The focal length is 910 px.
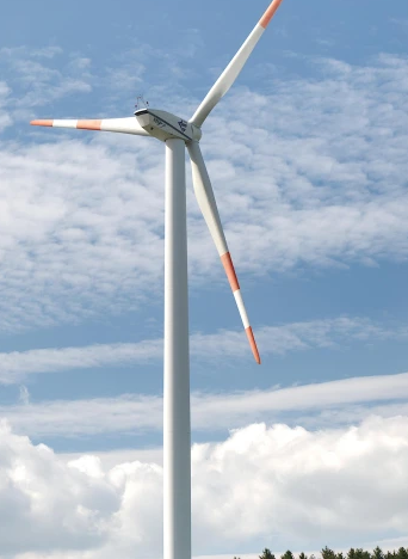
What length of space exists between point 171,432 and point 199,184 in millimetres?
19569

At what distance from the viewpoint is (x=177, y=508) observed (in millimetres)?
60171

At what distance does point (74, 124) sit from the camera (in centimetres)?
7517

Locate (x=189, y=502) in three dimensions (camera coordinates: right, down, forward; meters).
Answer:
(-1.01, 14.99, 60.90)

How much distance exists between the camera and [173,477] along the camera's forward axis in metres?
60.7

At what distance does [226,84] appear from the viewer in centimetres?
7068

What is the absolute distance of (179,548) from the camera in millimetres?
59884

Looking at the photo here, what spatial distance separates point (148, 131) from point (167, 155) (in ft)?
8.21

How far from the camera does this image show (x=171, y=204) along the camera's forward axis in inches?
2618

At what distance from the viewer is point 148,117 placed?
67468 millimetres

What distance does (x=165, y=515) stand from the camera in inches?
2385

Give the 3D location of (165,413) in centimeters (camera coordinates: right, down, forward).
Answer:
(-267, 923, 6217)

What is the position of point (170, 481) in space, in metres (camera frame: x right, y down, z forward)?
(-2.29, 13.59, 60.71)

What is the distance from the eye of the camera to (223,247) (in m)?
67.2
